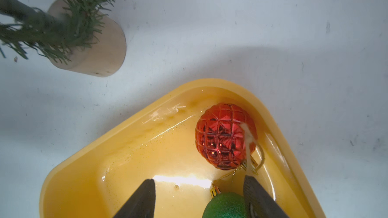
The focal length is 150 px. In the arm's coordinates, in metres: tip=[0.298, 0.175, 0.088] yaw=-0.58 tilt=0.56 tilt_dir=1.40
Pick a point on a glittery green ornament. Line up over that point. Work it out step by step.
Glittery green ornament: at (225, 211)
Going straight down, the gripper lands at: (204, 152)
Error right in the picture ≈ 0.021 m
Error up in the picture ≈ -0.038 m
Picture right, in the arm's axes = (cos(yaw), sin(yaw)) = (cos(-0.58), sin(-0.58)) = (0.836, -0.548)
Picture up, in the arm's axes = (-sin(yaw), cos(yaw)) = (0.548, 0.836)
Move = error right × picture right + error up × picture up = 0.021 × (0.836, -0.548) + (-0.038) × (0.548, 0.836) = (-0.003, -0.043) m
Target = tip + move = (0.298, 0.175) + (-0.003, -0.043) = (0.295, 0.132) m
Distance to move = √((-0.003)² + (-0.043)²) = 0.043 m
Lined up already (within 0.02 m)? 0.043 ≥ 0.02, so no
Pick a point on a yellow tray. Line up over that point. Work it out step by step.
Yellow tray: at (83, 171)
Going straight down, the gripper lands at: (204, 152)
Error right in the picture ≈ -0.138 m
Error up in the picture ≈ -0.022 m
Picture right, in the arm's axes = (cos(yaw), sin(yaw)) = (cos(-0.58), sin(-0.58)) = (0.836, -0.548)
Picture up, in the arm's axes = (-sin(yaw), cos(yaw)) = (0.548, 0.836)
Move = error right × picture right + error up × picture up = -0.138 × (0.836, -0.548) + (-0.022) × (0.548, 0.836) = (-0.127, 0.057) m
Target = tip + move = (0.298, 0.175) + (-0.127, 0.057) = (0.171, 0.232) m
Distance to move = √((-0.127)² + 0.057²) = 0.139 m
Lined up already (within 0.02 m)? 0.139 ≥ 0.02, so no
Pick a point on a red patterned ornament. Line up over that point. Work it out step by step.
Red patterned ornament: at (225, 135)
Going straight down, the gripper lands at: (204, 152)
Error right in the picture ≈ 0.022 m
Error up in the picture ≈ 0.026 m
Picture right, in the arm's axes = (cos(yaw), sin(yaw)) = (cos(-0.58), sin(-0.58)) = (0.836, -0.548)
Picture up, in the arm's axes = (-sin(yaw), cos(yaw)) = (0.548, 0.836)
Move = error right × picture right + error up × picture up = 0.022 × (0.836, -0.548) + 0.026 × (0.548, 0.836) = (0.033, 0.010) m
Target = tip + move = (0.298, 0.175) + (0.033, 0.010) = (0.331, 0.185) m
Distance to move = √(0.033² + 0.010²) = 0.034 m
Lined up already (within 0.02 m)? 0.034 ≥ 0.02, so no
